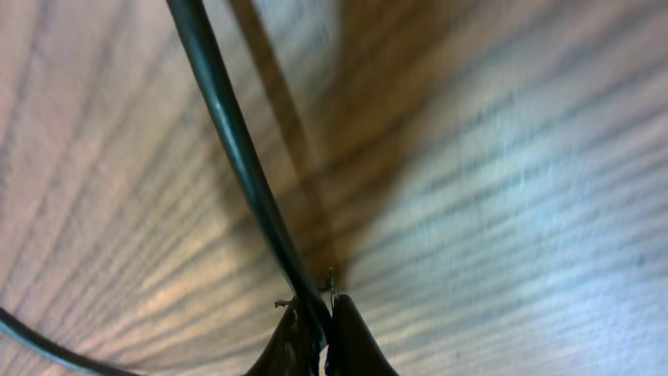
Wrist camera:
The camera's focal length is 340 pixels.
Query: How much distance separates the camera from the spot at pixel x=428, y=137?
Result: 6.9cm
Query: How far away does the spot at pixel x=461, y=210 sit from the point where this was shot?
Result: 7.8cm
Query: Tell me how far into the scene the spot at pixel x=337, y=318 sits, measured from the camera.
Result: 7.6cm
